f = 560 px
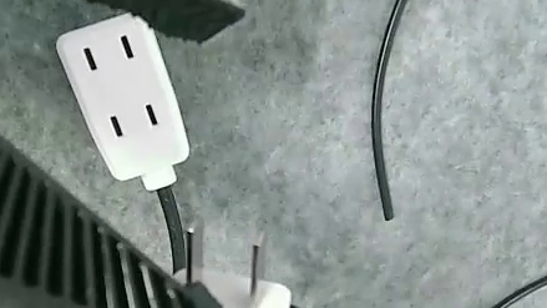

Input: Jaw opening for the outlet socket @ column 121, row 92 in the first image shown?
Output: 3.0cm
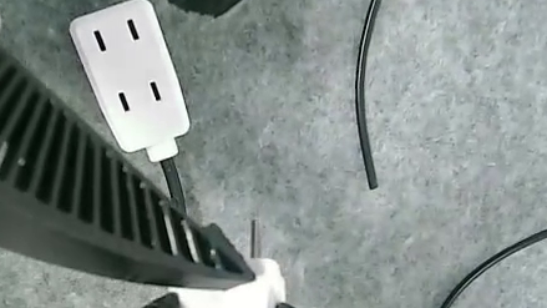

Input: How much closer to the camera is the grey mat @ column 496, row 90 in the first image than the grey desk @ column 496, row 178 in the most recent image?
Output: 4.1cm
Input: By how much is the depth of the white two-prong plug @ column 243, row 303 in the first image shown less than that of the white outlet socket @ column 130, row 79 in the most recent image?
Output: 8.4cm
